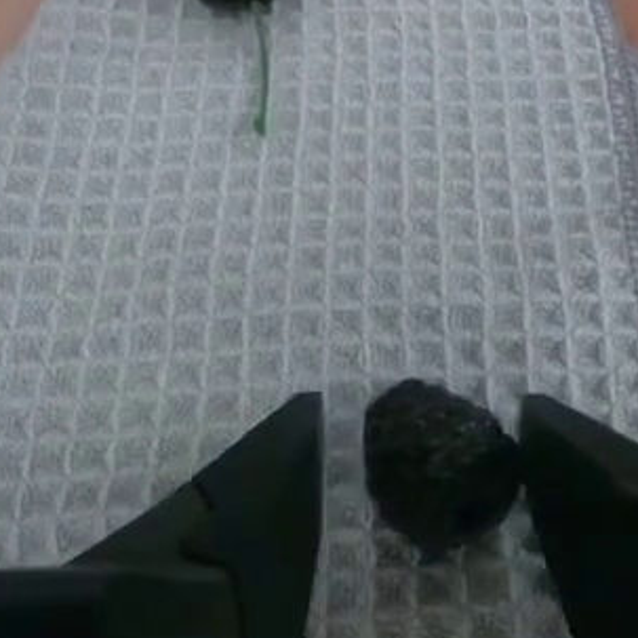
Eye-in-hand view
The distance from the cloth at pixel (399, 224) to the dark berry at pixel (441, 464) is 51 mm.
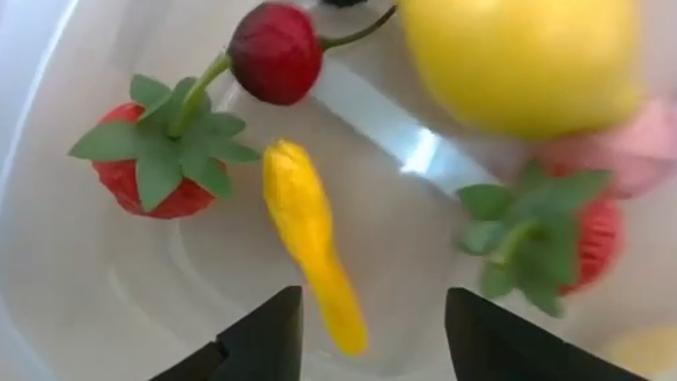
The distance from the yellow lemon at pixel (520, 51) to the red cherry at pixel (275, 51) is 53 mm.
